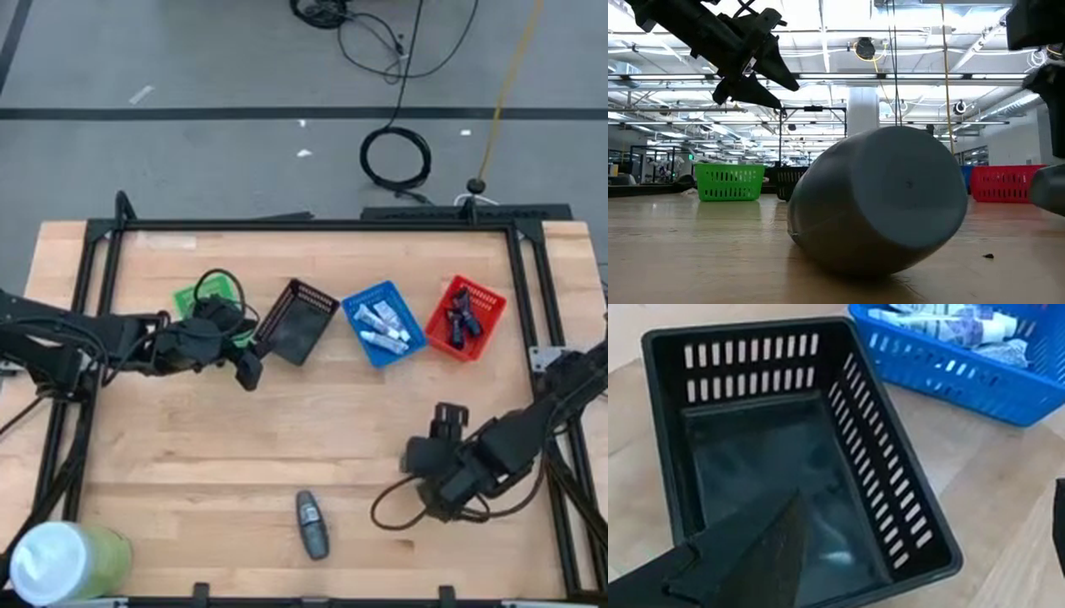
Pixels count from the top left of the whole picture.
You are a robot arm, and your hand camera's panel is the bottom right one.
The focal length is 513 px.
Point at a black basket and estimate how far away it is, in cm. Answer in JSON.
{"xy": [791, 473], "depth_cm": 28.2}
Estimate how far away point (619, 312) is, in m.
0.32
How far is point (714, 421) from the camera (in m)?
0.29
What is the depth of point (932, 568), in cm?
23.1
